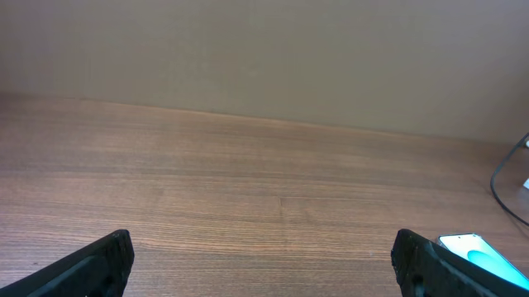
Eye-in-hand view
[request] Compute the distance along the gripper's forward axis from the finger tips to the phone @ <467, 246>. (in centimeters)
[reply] 18
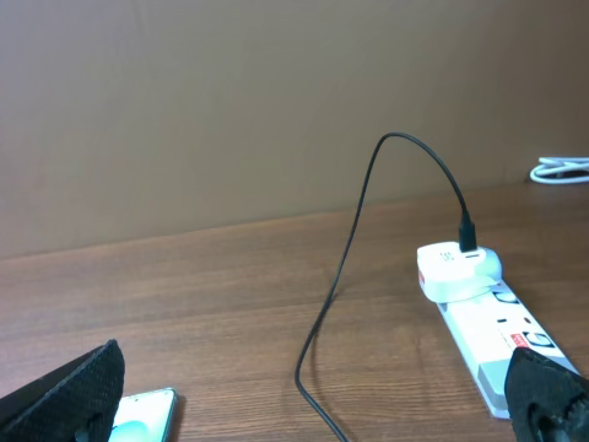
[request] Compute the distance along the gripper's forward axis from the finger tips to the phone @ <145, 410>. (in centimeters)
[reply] 15
